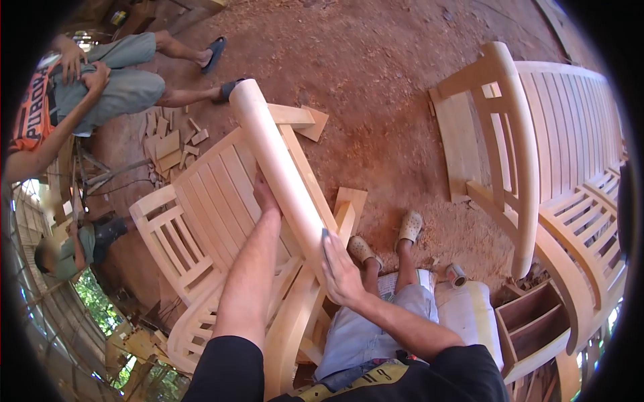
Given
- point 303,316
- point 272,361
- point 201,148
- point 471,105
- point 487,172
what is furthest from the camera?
point 201,148

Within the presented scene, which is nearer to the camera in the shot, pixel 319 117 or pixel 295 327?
pixel 295 327

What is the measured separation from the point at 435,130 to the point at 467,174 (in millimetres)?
293

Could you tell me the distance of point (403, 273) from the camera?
0.89m

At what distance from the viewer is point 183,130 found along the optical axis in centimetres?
118.5

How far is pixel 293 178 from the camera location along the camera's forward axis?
1.398ft

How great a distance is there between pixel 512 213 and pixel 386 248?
779 mm

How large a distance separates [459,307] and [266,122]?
1.30m

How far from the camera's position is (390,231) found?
3.732 feet

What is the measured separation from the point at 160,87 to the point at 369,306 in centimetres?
99.3

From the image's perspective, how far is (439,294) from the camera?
1.09m

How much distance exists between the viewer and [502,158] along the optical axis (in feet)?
1.51

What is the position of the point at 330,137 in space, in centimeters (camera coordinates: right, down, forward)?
(6.7, -38.3, 101.7)

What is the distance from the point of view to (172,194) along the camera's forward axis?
83.4cm

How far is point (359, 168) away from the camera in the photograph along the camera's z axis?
1.03 meters

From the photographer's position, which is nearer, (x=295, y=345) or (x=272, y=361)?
(x=272, y=361)

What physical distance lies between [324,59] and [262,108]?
73.6 cm

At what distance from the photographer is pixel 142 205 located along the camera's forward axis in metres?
0.69

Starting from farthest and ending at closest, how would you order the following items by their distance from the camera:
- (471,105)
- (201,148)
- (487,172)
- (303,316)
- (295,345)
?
(201,148), (487,172), (471,105), (303,316), (295,345)

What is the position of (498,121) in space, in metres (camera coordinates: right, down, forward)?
(0.573, -0.287, 0.414)

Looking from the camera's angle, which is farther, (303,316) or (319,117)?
(319,117)

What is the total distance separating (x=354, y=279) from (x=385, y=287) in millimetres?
780

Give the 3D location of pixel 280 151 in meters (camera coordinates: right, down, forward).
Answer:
(-0.077, -0.126, 0.412)
